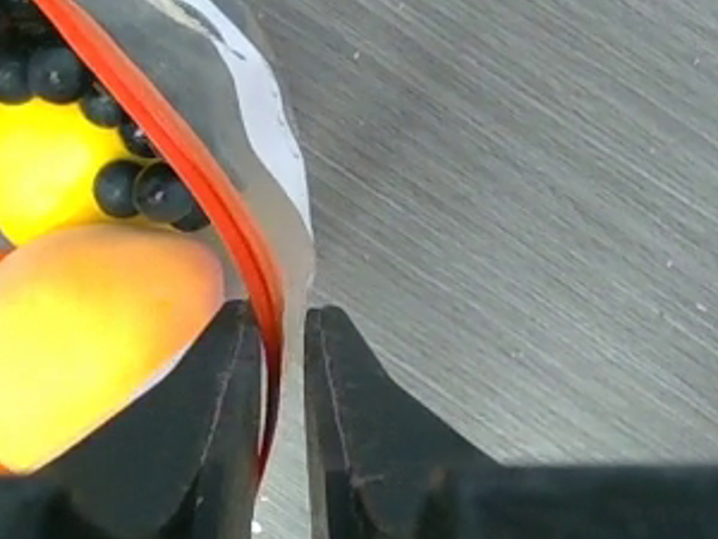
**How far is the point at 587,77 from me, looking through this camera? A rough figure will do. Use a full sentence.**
Looking through the camera, the point at 587,77 is about 15 inches away.

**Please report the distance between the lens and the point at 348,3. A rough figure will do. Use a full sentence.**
The point at 348,3 is at a depth of 15 inches.

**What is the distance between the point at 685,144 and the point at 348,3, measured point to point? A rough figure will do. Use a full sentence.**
Measured in 3D, the distance from the point at 685,144 to the point at 348,3 is 6 inches.

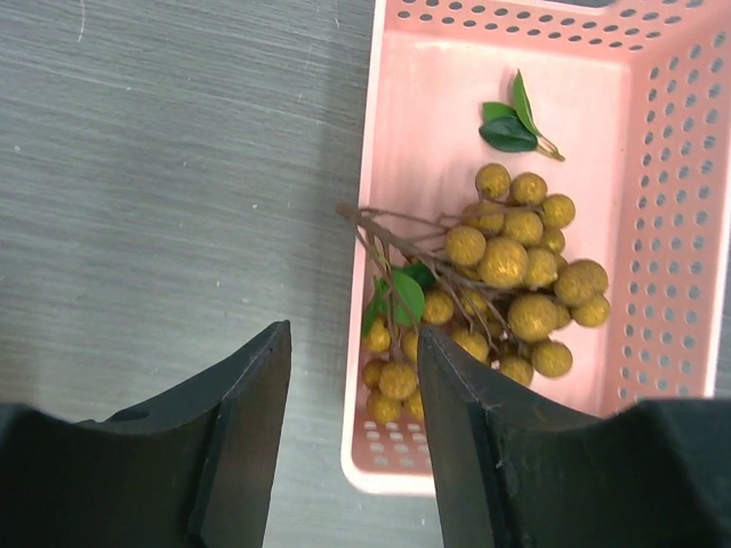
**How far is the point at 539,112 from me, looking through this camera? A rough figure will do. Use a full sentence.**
Looking through the camera, the point at 539,112 is about 13 inches away.

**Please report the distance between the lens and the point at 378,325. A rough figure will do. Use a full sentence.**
The point at 378,325 is at a depth of 10 inches.

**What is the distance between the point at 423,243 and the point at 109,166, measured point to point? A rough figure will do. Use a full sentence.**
Measured in 3D, the distance from the point at 423,243 to the point at 109,166 is 8 inches.

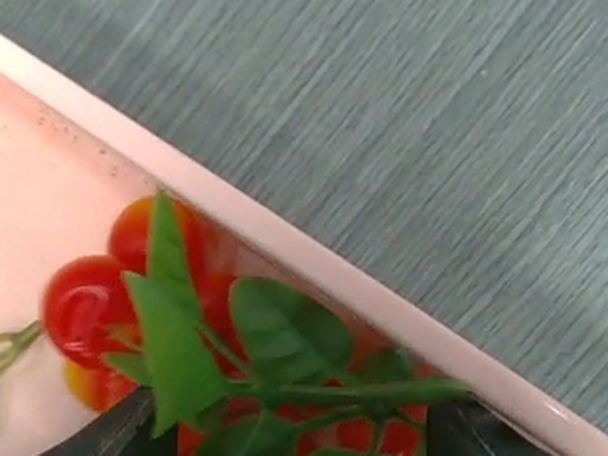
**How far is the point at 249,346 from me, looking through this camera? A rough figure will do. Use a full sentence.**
Looking through the camera, the point at 249,346 is about 5 inches away.

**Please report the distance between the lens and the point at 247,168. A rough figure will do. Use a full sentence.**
The point at 247,168 is at a depth of 8 inches.

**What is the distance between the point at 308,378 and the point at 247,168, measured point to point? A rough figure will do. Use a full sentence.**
Measured in 3D, the distance from the point at 308,378 to the point at 247,168 is 4 inches.

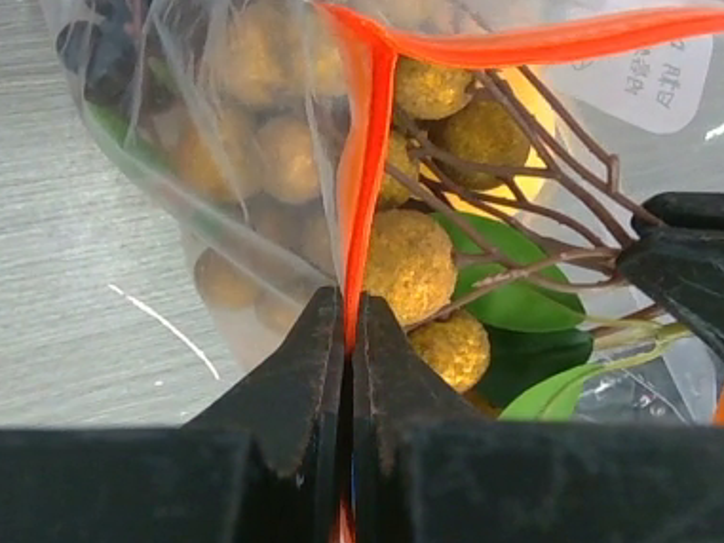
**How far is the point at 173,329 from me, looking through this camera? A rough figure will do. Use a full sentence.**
Looking through the camera, the point at 173,329 is about 15 inches away.

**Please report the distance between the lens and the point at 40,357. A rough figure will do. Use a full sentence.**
The point at 40,357 is at a depth of 14 inches.

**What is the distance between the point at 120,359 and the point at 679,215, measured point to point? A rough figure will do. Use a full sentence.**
Measured in 3D, the distance from the point at 120,359 to the point at 679,215 is 11 inches.

